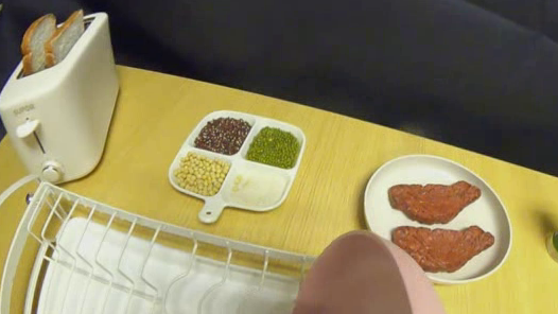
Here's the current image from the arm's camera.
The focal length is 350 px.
Question: Work out how far pixel x=346, y=227 is from the camera's viewpoint. Report lengths in m. A rough figure will do. Reply in plain English.
Answer: The camera sees pixel x=346, y=227 at a depth of 0.39m.

Question: Camera-to-pixel x=205, y=51 range (m)? A rough figure will do. Reply in plain English.
Answer: Seen from the camera, pixel x=205, y=51 lies at a depth of 0.61m.

Question: What distance separates pixel x=364, y=27 from pixel x=441, y=210 (m)? A rough figure will do. Reply in plain English.
Answer: A straight line from pixel x=364, y=27 to pixel x=441, y=210 would be 0.34m long.

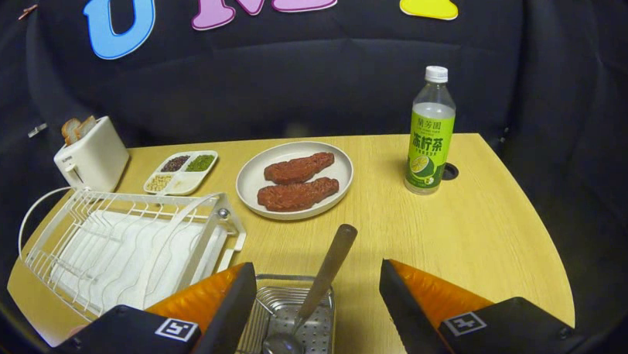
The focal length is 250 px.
Question: Work out how far pixel x=467, y=318 is from the camera's viewpoint. Report lengths in m. A rough figure will do. Reply in plain English.
Answer: The camera sees pixel x=467, y=318 at a depth of 0.07m.

Question: Camera-to-pixel x=149, y=13 range (m)? A rough figure will do. Reply in plain English.
Answer: Seen from the camera, pixel x=149, y=13 lies at a depth of 0.42m.

Question: What distance separates pixel x=158, y=193 from pixel x=117, y=231 (m)? A rough figure will do. Reply in plain English.
Answer: A straight line from pixel x=158, y=193 to pixel x=117, y=231 would be 0.13m long.

